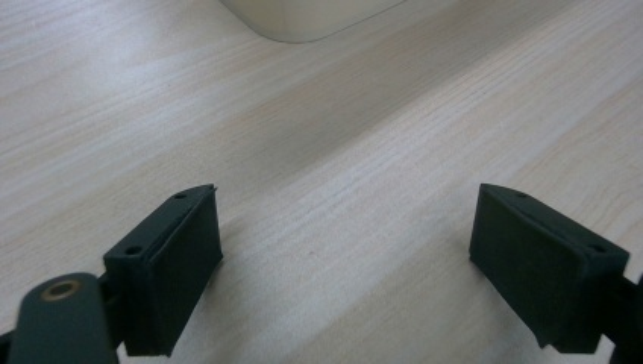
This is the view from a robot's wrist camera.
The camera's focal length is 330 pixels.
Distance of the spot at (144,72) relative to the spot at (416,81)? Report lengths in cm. Roughly 11.8 cm.
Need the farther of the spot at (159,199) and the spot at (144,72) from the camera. The spot at (144,72).
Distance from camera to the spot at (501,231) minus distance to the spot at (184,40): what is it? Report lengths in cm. Roughly -7.3 cm.
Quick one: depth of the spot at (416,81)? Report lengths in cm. Roughly 14.2 cm.
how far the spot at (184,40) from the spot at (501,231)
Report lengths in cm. Roughly 15.1 cm.
